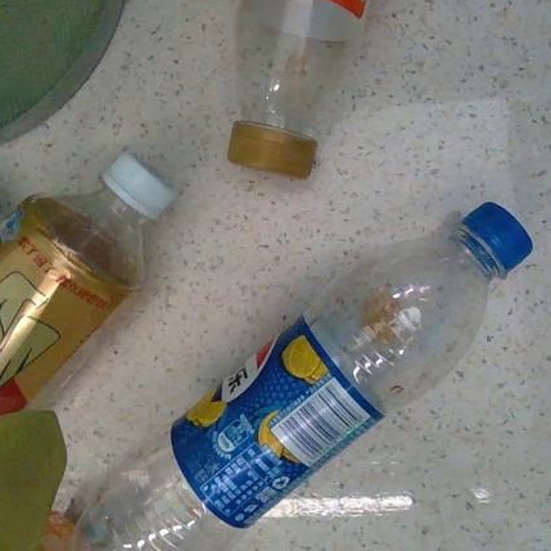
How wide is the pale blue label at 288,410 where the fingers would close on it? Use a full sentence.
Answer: The estimated width of the pale blue label at 288,410 is 52 millimetres.
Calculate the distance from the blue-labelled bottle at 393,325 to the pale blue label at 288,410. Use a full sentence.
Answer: Taking depth into account, the blue-labelled bottle at 393,325 and the pale blue label at 288,410 are 53 millimetres apart.
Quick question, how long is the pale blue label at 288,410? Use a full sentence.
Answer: Based on the photo, the length of the pale blue label at 288,410 is estimated at 75 millimetres.
